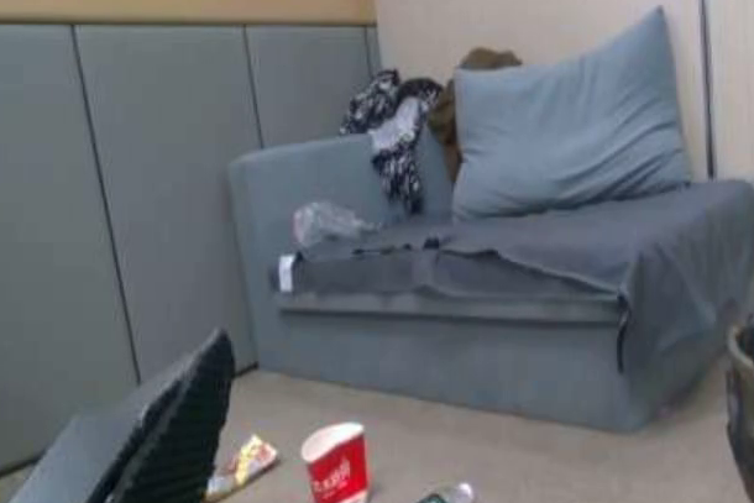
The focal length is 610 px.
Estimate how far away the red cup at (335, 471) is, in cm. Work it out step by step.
Physical size ~ 10.0 cm
Edges: (309, 474), (366, 468)
Size in the image = sqrt((366 - 309)**2 + (474 - 468)**2) = 57 px
Depth = focal length * physical size / size in the image = 610 * 10.0 / 57 = 107.0 cm
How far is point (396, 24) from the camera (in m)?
2.259
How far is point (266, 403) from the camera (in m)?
1.680
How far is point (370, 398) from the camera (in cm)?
157.2
